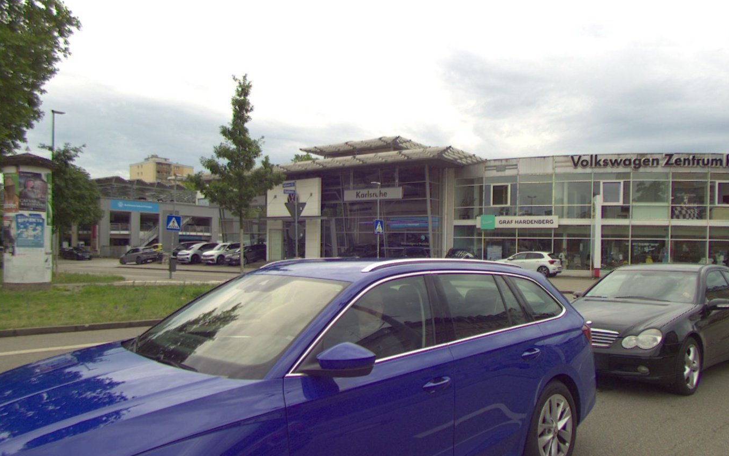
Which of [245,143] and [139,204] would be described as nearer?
[245,143]

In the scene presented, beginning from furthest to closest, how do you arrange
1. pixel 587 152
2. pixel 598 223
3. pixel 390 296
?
pixel 587 152 → pixel 598 223 → pixel 390 296

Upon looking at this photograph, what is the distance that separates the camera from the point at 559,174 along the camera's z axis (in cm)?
3477

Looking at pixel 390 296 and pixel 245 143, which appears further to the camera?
pixel 245 143

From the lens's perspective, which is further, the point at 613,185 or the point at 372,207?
the point at 372,207

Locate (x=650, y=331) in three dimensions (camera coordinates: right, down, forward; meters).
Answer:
(3.17, 1.11, 6.07)

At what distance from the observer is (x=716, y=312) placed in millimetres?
6516

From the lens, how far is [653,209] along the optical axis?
3306 centimetres

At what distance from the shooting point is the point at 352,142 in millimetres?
46185

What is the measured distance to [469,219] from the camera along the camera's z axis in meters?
36.6

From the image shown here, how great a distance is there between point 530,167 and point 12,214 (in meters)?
28.8

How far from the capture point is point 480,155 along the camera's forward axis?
1386 inches

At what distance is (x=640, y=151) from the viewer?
3314 centimetres

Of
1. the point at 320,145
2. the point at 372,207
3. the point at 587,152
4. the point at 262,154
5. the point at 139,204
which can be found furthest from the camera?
the point at 139,204

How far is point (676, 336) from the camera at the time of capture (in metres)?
5.70

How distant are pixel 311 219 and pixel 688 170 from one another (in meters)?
24.4

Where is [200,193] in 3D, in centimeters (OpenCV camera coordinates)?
(-504, -102, 1619)

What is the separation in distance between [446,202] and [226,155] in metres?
23.7

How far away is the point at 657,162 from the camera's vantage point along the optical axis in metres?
33.0

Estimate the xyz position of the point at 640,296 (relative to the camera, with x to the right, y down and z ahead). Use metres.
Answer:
(3.48, 0.84, 6.90)

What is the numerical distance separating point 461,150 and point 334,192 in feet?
35.3

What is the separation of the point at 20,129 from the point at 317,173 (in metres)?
22.7

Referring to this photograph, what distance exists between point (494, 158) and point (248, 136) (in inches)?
895
